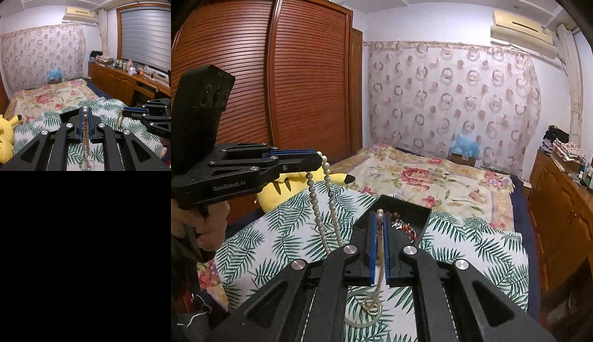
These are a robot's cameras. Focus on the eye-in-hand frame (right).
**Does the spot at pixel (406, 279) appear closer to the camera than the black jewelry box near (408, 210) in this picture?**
yes

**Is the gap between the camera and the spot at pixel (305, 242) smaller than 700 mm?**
yes

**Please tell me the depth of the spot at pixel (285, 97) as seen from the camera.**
83.9 cm

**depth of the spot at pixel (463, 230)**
36.1 cm

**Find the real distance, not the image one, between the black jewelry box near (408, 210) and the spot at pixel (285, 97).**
97.9 cm

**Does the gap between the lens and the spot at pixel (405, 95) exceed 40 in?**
yes

